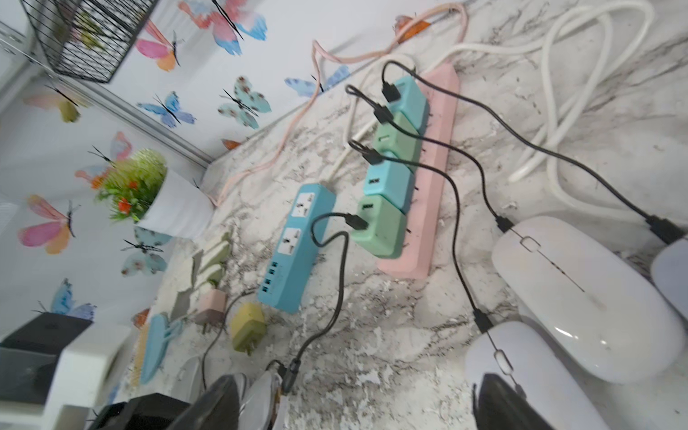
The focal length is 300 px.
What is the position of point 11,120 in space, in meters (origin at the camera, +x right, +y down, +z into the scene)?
(-0.681, -0.179, 0.635)

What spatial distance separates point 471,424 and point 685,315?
0.135 meters

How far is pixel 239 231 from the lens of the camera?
0.566m

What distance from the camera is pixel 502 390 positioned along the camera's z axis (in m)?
0.080

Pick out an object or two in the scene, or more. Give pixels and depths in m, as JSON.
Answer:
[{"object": "blue power strip", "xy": [294, 254], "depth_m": 0.372}, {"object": "green adapter", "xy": [379, 229], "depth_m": 0.250}]

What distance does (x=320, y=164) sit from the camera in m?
0.480

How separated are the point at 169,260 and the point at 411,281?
74.3cm

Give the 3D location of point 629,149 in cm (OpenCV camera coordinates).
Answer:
(20.5, -4.4, 21.4)

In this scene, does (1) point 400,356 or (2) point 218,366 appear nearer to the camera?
(1) point 400,356

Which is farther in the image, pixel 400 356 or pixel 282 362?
pixel 282 362

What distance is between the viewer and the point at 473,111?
322 mm

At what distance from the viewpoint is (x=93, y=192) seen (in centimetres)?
71.5

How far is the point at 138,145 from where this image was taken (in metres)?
0.798

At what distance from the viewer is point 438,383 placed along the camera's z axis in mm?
231

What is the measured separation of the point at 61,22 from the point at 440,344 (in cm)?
82.3

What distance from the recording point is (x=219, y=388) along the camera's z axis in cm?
8.5

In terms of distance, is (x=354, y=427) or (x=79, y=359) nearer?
(x=79, y=359)

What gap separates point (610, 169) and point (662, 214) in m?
0.043
